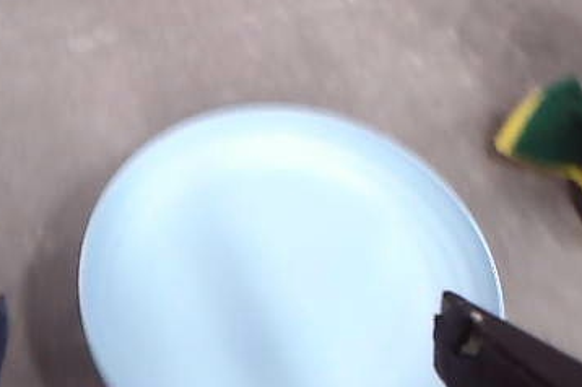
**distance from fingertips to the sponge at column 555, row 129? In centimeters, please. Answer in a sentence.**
The distance separating the sponge at column 555, row 129 from the fingertips is 34.7 centimetres.

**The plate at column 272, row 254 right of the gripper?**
Yes.

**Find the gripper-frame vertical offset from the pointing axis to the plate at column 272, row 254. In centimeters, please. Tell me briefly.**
Go 10.1 centimetres down.

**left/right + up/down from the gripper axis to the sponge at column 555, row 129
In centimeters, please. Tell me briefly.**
Go 18.8 centimetres right and 5.3 centimetres down.

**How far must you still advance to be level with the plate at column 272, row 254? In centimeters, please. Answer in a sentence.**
In the gripper's forward direction, the gap from the tips to the plate at column 272, row 254 measures 22.5 centimetres.

